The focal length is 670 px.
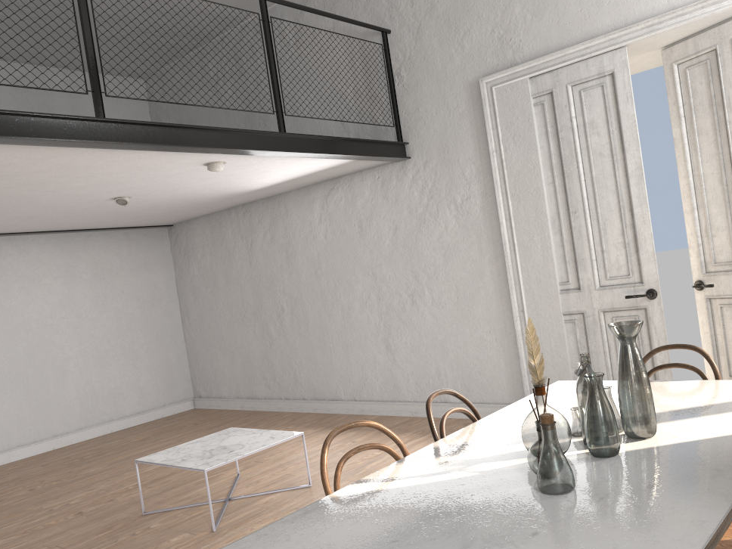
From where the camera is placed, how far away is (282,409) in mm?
7792

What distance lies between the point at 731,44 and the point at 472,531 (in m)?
4.34

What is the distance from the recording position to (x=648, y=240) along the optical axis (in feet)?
16.2

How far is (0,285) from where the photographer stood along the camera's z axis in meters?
7.38

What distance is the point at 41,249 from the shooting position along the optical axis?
25.5 ft

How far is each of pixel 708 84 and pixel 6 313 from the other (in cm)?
714

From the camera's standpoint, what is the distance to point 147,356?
28.2 ft

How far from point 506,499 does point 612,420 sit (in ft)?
1.52

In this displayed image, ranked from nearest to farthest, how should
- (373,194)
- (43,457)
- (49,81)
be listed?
(373,194) < (43,457) < (49,81)

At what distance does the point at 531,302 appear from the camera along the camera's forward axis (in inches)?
220

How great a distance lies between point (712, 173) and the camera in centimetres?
490

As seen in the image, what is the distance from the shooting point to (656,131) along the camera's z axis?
4267 cm

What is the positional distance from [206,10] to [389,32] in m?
2.18

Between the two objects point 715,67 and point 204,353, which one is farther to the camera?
point 204,353

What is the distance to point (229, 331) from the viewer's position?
329 inches

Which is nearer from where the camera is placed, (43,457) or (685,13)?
(685,13)

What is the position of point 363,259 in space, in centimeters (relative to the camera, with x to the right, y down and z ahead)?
(-3, -15, 678)

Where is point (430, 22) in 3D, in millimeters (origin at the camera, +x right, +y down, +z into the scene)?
(573, -2233, 5977)

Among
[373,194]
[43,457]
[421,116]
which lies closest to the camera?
[421,116]

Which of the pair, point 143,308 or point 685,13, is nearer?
point 685,13

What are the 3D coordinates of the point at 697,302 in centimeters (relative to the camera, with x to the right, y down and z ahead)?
(255, 21, 513)

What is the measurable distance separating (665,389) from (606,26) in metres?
3.21

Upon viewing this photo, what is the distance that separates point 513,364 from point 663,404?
126 inches
